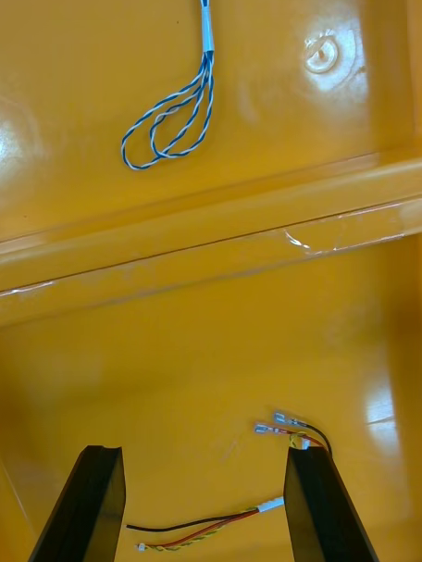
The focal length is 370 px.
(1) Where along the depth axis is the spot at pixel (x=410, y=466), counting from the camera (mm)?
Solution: The spot at pixel (x=410, y=466) has a depth from the camera of 262 millimeters.
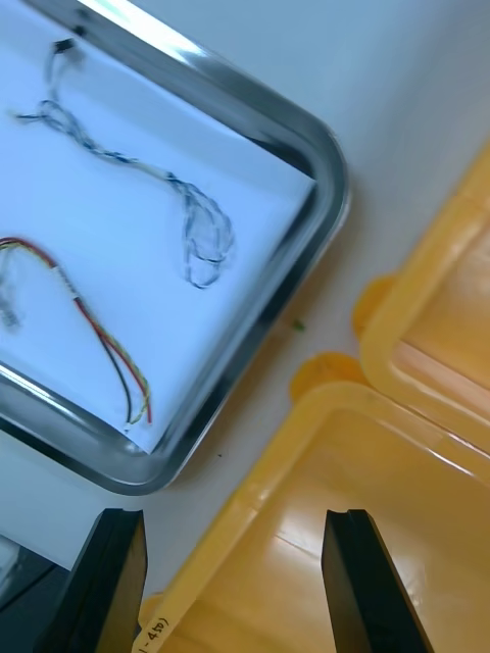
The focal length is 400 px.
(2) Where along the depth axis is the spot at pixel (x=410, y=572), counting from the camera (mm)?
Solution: The spot at pixel (x=410, y=572) has a depth from the camera of 298 millimeters.
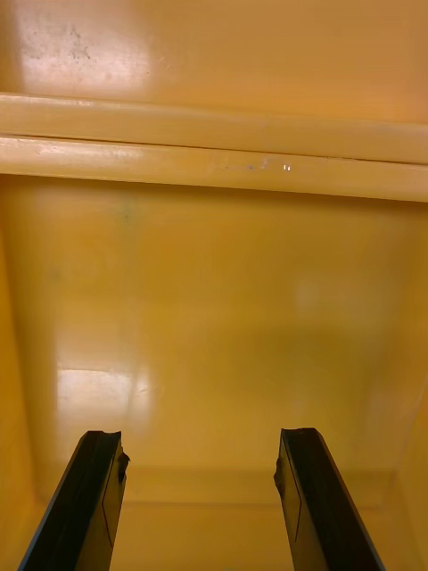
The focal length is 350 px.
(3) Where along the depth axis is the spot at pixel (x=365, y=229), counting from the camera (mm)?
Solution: The spot at pixel (x=365, y=229) has a depth from the camera of 221 millimeters.
